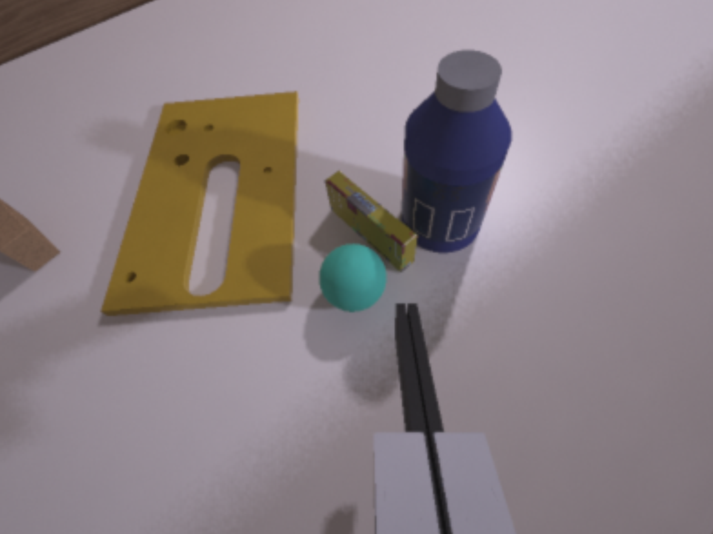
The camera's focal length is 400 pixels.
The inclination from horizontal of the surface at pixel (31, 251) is 90 degrees.
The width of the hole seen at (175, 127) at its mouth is 2.0 centimeters.
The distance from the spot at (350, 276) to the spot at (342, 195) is 6.4 centimeters.
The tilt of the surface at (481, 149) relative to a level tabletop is 57 degrees.
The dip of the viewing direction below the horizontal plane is 63 degrees.
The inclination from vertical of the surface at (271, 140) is 90 degrees.
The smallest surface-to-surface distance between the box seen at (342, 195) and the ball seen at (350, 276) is 1.0 centimeters.
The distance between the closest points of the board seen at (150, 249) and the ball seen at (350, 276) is 2.4 centimeters.
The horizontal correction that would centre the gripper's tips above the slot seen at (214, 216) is 17.3 centimeters.
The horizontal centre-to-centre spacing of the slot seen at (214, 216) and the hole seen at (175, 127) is 11.4 centimeters.
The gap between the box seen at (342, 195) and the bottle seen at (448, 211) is 1.1 centimeters.
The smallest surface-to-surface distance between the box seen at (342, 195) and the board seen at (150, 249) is 2.8 centimeters.
